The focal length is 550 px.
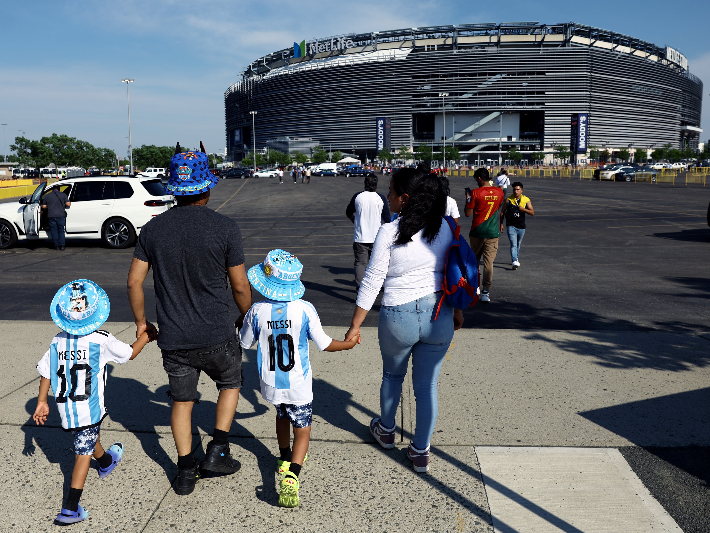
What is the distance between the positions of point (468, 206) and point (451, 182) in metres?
45.3

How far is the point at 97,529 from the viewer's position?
285 cm

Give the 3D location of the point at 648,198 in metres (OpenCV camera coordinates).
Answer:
(16.01, -3.73, 30.44)

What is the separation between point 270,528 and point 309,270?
7923mm

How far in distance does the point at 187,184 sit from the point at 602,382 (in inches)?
148

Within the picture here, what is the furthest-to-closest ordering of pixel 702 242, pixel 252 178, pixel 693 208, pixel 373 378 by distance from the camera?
pixel 252 178
pixel 693 208
pixel 702 242
pixel 373 378

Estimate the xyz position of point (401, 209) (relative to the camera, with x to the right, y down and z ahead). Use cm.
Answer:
(27, -33, 324)

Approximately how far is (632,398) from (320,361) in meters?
2.75

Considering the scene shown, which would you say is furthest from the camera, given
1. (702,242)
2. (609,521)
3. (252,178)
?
(252,178)

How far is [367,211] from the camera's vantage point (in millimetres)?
7260

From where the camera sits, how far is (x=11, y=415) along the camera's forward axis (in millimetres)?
4192

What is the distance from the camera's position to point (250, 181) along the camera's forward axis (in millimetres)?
56847

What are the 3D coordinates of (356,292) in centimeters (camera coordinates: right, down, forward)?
(2, 41, 874)

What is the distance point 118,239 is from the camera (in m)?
13.5

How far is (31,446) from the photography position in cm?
372

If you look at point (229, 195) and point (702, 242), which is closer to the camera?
point (702, 242)

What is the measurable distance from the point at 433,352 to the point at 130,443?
86.1 inches

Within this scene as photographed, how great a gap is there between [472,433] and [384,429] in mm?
690

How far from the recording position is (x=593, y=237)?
592 inches

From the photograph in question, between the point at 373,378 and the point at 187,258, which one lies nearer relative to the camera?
the point at 187,258

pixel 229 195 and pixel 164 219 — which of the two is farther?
pixel 229 195

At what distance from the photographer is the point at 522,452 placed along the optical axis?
359 centimetres

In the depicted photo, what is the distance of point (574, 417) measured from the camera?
13.4 ft
